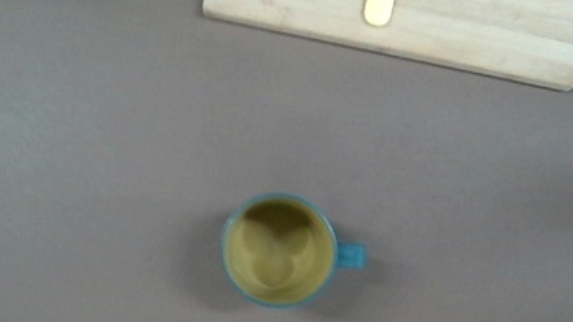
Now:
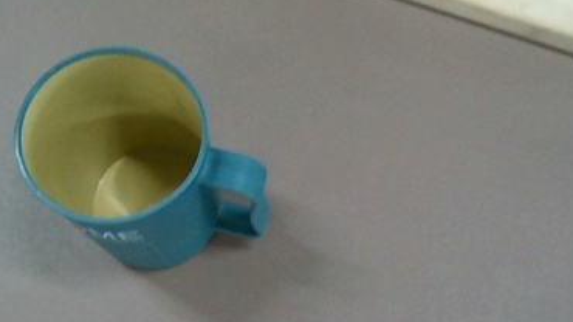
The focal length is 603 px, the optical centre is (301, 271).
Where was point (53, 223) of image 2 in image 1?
[207, 272]
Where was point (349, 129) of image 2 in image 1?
[390, 170]
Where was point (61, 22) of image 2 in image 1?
[171, 120]
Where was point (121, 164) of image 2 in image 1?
[244, 224]
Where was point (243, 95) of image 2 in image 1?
[315, 157]
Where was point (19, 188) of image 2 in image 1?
[177, 251]
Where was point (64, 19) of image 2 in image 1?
[173, 117]
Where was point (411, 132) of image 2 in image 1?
[432, 165]
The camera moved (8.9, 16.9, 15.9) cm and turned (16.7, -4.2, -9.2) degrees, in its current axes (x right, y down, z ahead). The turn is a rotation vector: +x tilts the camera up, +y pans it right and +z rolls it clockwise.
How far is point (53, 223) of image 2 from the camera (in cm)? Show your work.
Match in image 1: (207, 272)
Lens distortion: small
With the camera's turn undone = (207, 272) rotated by (-16.7, 4.2, 9.2) degrees = (236, 439)
Parallax in y = 439 - 223 = 216 px
Pixels from centre = 439 - 271 = 168 px
Depth = (focal length * move down - pixels from centre * move ahead) / parallax = (603 * 16.9 - 168 * 15.9) / 216 = (10190.7 - 2671.2) / 216 = 7519.5 / 216 = 34.8 cm
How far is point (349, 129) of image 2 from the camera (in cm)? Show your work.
Match in image 1: (390, 170)
Lens distortion: small
With the camera's turn undone = (390, 170) rotated by (-16.7, 4.2, 9.2) degrees = (437, 366)
Parallax in y = 366 - 129 = 237 px
Pixels from centre = 366 - 271 = 95 px
Depth = (focal length * move down - pixels from centre * move ahead) / parallax = (603 * 16.9 - 95 * 15.9) / 237 = (10190.7 - 1510.5) / 237 = 8680.2 / 237 = 36.6 cm
